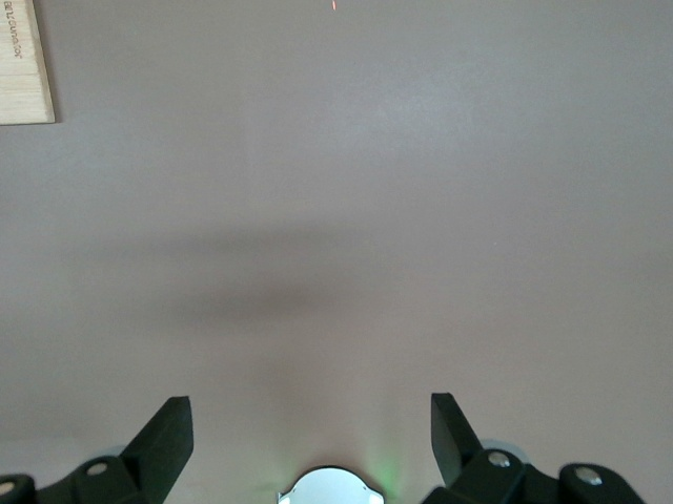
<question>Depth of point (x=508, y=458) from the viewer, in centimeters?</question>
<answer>10.3 centimeters</answer>
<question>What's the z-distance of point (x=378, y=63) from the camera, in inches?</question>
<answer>22.2 inches</answer>
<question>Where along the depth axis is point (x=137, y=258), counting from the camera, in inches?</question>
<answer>25.1 inches</answer>
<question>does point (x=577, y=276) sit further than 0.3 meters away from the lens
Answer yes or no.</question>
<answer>yes</answer>
